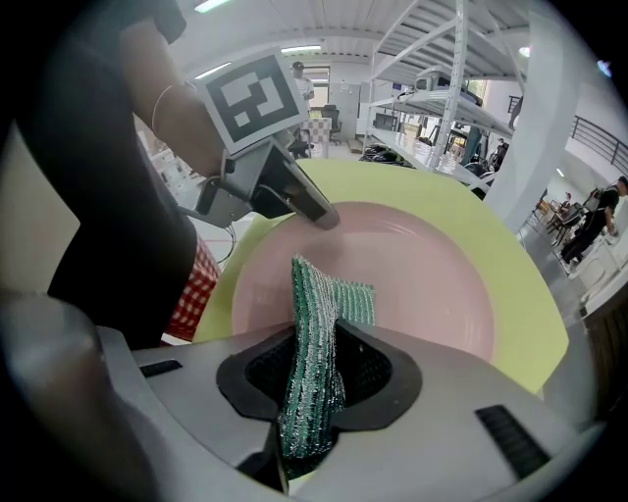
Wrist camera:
So is pixel (374, 186) further from the camera than 8 inches, would you say? -> yep
So is the green scrubber @ (317, 323) further from the camera than 2 inches, would you say? -> yep
So is pixel (450, 199) further from the camera than 7 inches, would you say? -> yep
So is pixel (349, 150) further from the camera than 300 inches, would you say? -> nope
So is pixel (453, 214) further from the camera than 5.3 inches, would you say? -> yep
So is pixel (229, 131) further from the camera than 7 inches, would you say? -> nope
Pixel (437, 276) closer than 10 inches to the lens? -> yep
